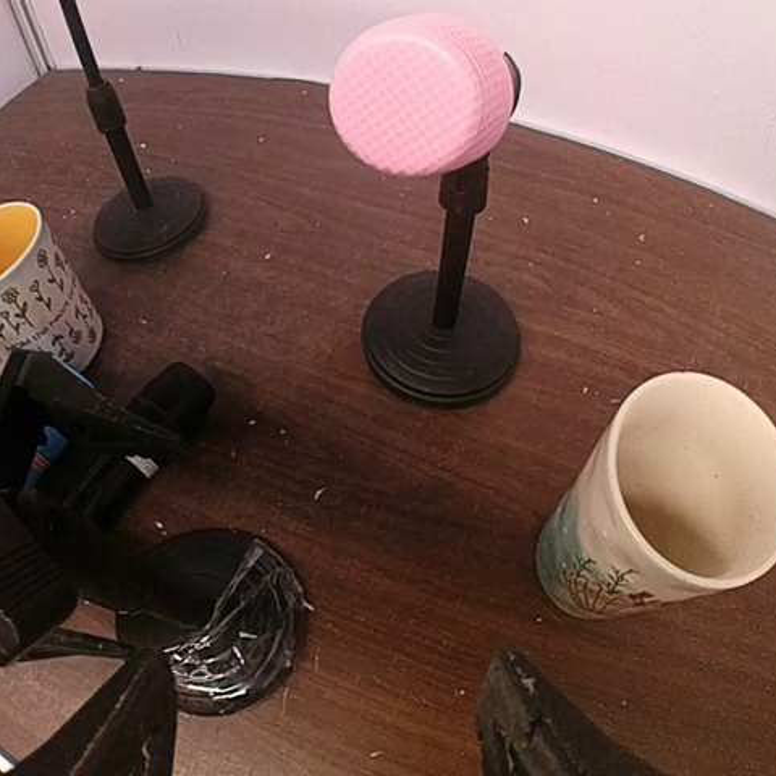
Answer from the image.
**Question:** To make space for a caption beside the pale mug located at x=687, y=501, away from the pink microphone located at x=425, y=92, should the image be padded on the right or left edge?
**Answer:** right

**Question:** If a right-to-left scan line sweeps across the photo, does it pass the gripper after or before the pale mug located at x=687, y=501?
**Answer:** after

**Question:** Scanning this photo from bottom to top, which do you reach first, the pink microphone located at x=425, y=92 or the pale mug located at x=687, y=501?
**Answer:** the pale mug

